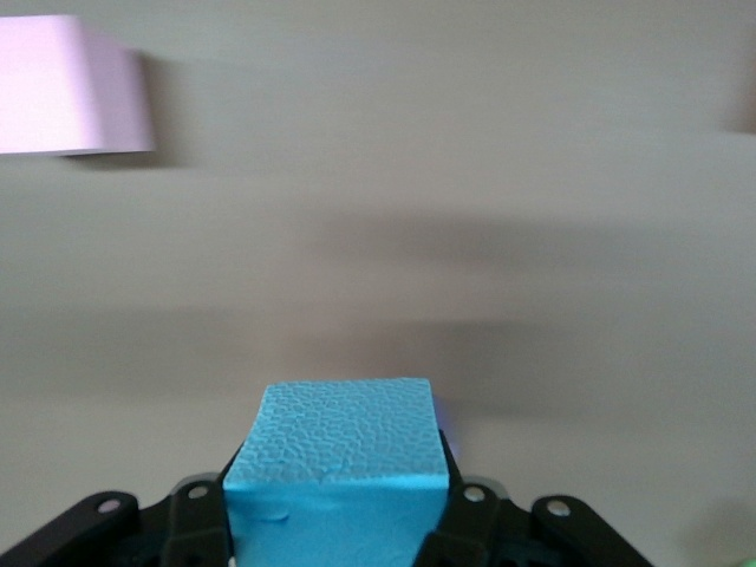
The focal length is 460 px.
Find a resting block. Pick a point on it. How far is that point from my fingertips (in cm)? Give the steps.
Where the fingertips would meet: at (350, 451), depth ≈ 16.4 cm
Resting block: at (337, 481), depth ≈ 11.5 cm
Ahead = object depth - fingertip depth = 11.5 - 16.4 = -4.9 cm
Right of the fingertips ≈ 0.0 cm
Down from the fingertips ≈ -1.0 cm
Total distance = sqrt(ahead^2 + right^2 + down^2) = sqrt((-4.9)^2 + 0.0^2 + (-1.0)^2) = 5.0 cm
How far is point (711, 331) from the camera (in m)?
0.341
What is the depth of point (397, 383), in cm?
17.1
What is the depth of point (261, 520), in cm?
11.6
